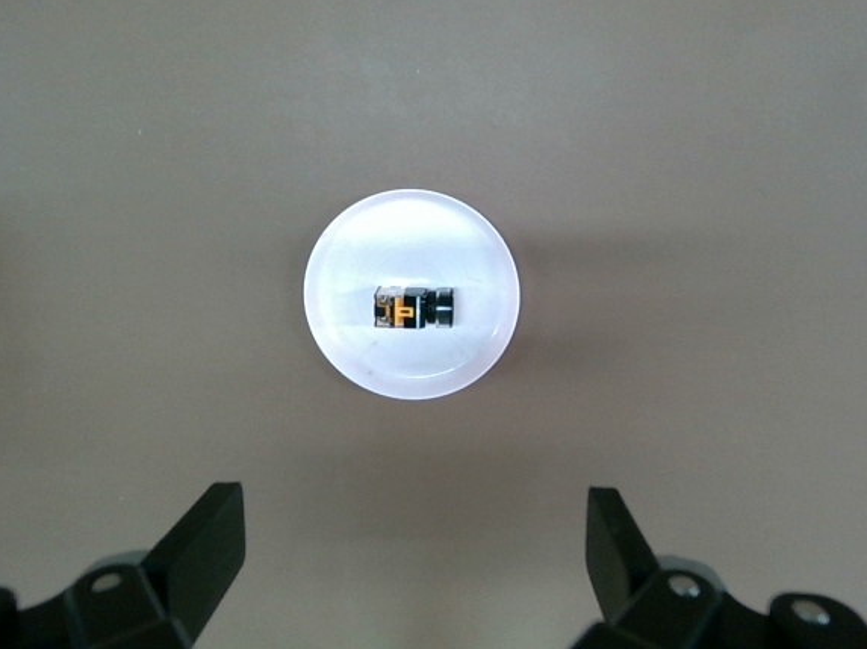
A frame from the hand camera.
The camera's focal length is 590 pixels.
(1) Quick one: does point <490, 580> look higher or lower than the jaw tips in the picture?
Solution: lower
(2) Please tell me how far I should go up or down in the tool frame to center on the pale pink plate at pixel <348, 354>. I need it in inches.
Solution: 1.6 in down
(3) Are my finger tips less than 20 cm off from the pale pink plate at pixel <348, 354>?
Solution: no
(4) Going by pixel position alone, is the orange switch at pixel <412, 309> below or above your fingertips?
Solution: above
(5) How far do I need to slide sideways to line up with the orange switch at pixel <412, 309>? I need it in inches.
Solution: 1.0 in left
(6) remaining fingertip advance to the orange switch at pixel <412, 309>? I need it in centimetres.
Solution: about 32.6 cm
